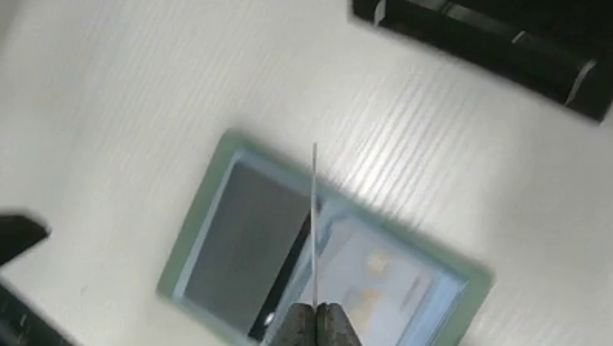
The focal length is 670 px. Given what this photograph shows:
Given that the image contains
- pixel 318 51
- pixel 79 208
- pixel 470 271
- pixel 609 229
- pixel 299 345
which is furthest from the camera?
pixel 79 208

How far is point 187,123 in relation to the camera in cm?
37.8

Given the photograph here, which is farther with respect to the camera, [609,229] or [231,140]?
[231,140]

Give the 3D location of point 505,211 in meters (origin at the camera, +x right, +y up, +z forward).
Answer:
(0.093, -0.018, 0.306)

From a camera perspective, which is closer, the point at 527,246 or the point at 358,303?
the point at 527,246

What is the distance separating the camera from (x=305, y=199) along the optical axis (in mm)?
336

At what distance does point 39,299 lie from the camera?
420 mm

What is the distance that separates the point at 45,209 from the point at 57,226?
14 mm

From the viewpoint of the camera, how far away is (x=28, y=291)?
0.423 meters

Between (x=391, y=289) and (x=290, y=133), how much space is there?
9.8 centimetres

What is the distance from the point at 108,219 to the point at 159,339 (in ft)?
0.255

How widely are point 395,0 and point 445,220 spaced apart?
0.104 meters

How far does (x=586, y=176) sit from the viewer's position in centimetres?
29.3

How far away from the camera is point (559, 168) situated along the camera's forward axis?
0.298 metres

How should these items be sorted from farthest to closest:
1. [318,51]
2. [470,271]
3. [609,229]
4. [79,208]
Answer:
1. [79,208]
2. [318,51]
3. [470,271]
4. [609,229]

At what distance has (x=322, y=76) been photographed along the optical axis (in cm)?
34.6

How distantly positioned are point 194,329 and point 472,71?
0.204 metres

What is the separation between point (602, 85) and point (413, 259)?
0.373 feet

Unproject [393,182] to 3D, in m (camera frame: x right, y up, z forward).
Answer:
(0.043, -0.005, 0.329)

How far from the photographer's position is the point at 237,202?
35.2cm

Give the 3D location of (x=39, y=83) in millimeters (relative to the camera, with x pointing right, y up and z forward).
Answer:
(-165, 54, 422)

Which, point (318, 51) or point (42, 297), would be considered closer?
point (318, 51)

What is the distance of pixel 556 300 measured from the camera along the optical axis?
29.6cm
